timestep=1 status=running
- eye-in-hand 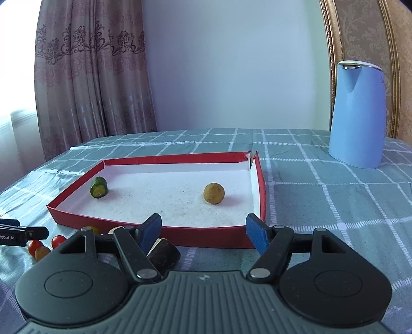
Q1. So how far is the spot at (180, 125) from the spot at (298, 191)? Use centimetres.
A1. 118.4 centimeters.

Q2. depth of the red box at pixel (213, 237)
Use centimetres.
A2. 18.5 centimeters.

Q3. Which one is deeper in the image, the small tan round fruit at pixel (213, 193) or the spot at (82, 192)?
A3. The spot at (82, 192).

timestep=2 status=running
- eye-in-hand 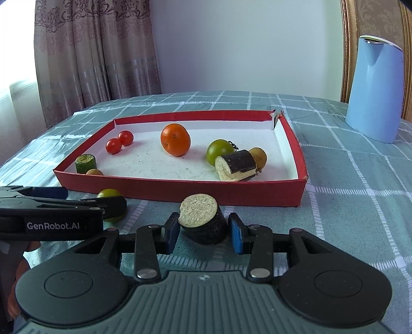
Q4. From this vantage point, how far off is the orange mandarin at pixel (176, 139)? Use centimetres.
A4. 24.9 centimeters.

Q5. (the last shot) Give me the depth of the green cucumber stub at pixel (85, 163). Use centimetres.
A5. 22.9 centimeters.

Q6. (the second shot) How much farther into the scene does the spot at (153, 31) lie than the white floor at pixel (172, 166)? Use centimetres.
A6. 84.1 centimeters.

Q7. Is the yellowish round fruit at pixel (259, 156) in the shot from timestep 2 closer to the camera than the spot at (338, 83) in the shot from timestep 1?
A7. Yes.

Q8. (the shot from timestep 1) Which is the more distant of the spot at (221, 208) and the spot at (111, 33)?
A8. The spot at (111, 33).

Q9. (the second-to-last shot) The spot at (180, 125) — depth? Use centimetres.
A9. 135.6 centimeters.

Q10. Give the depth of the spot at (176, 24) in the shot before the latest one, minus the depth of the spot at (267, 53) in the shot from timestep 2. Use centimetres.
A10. 13.8 centimeters.

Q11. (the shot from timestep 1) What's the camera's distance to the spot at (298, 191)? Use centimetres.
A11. 27.1 centimeters.

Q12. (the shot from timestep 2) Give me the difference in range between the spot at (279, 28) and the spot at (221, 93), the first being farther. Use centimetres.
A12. 17.6 centimeters.

